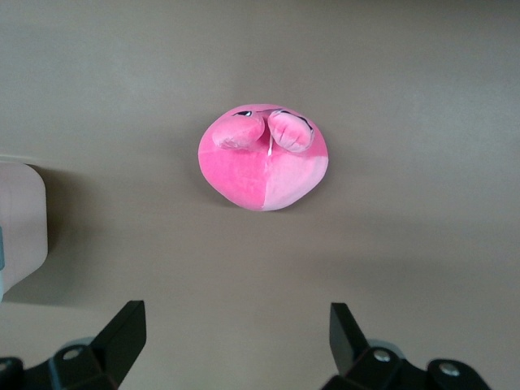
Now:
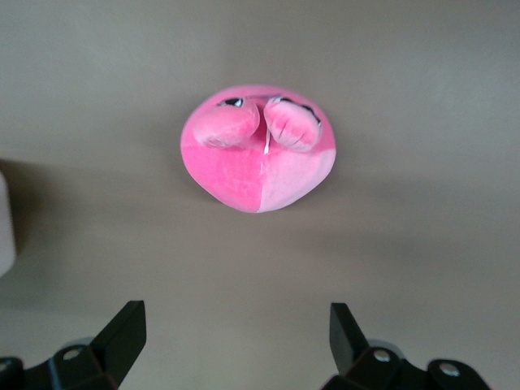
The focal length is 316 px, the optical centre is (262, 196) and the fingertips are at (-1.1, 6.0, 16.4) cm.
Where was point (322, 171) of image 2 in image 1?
[317, 175]
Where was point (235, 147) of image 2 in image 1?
[244, 150]
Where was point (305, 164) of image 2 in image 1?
[301, 166]
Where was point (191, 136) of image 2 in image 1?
[209, 142]
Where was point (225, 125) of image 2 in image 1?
[238, 129]
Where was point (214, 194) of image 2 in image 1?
[225, 194]
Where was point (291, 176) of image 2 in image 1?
[290, 176]
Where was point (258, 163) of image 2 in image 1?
[263, 163]
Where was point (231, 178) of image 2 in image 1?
[241, 177]
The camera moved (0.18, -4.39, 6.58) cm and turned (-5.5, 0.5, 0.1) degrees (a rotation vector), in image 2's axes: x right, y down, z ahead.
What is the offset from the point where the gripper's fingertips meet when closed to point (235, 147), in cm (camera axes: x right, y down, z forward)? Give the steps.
In image 1: (244, 150)
Lens distortion: small
With the camera's turn undone = (244, 150) rotated by (5.5, -0.5, -0.1) degrees = (241, 118)
Shift in y = 118 − 147 = -29 px
Pixels from centre = 118 − 196 = -78 px
Depth = (focal length × move down − pixels from centre × move ahead) / shift = (316 × (-4.39) − (-78) × 6.58) / (-29) = (-1387.24 − (-513.24)) / (-29) = -874 / (-29) = 30.1 cm
Right of the camera = (x − centre x) × depth / focal length = (235 − 262) × 30.1 / 316 = -2.6 cm
Down from the camera = (y − centre y) × depth / focal length = (147 − 196) × 30.1 / 316 = -4.7 cm
Offset = (right, down, depth) − fingertips = (-2.6, -4.7, 30.1) − (-1.1, 6.0, 16.4) = (-1.5, -10.7, 13.7) cm
Between the fingers? no
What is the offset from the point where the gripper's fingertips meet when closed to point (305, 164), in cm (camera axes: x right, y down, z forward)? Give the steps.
In image 1: (301, 166)
Lens distortion: small
With the camera's turn undone = (301, 166) rotated by (5.5, -0.5, -0.1) degrees = (299, 135)
Shift in y = 135 − 164 = -29 px
Pixels from centre = 135 − 196 = -61 px
Depth = (focal length × move down − pixels from centre × move ahead) / shift = (316 × (-4.39) − (-61) × 6.58) / (-29) = (-1387.24 − (-401.38)) / (-29) = -985.86 / (-29) = 34.0 cm
Right of the camera = (x − centre x) × depth / focal length = (305 − 262) × 34.0 / 316 = 4.6 cm
Down from the camera = (y − centre y) × depth / focal length = (164 − 196) × 34.0 / 316 = -3.4 cm
Offset = (right, down, depth) − fingertips = (4.6, -3.4, 34.0) − (-1.1, 6.0, 16.4) = (5.7, -9.4, 17.6) cm
Between the fingers? no
